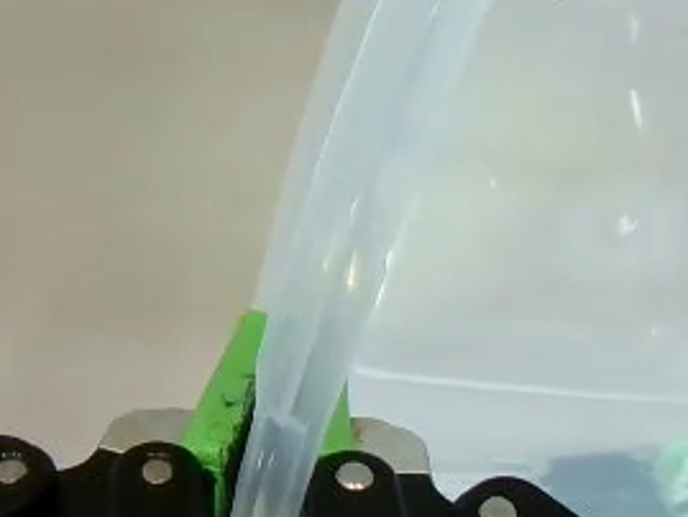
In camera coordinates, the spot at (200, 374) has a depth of 39.7 centimeters.
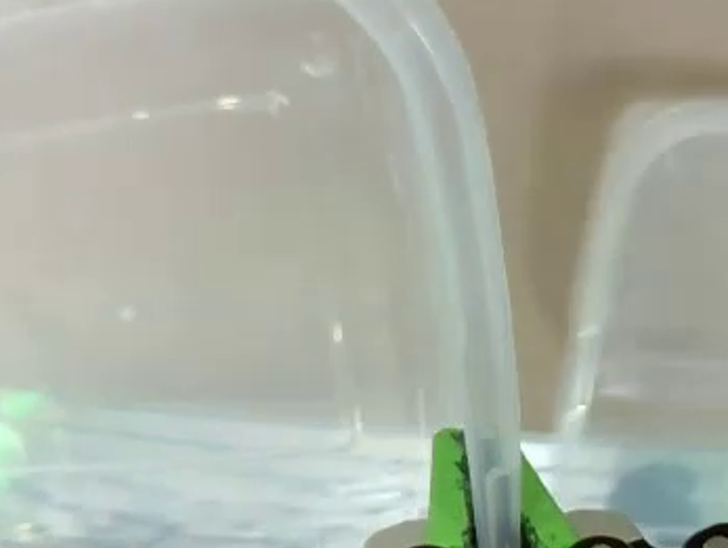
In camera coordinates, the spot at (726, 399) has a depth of 39.1 centimeters.
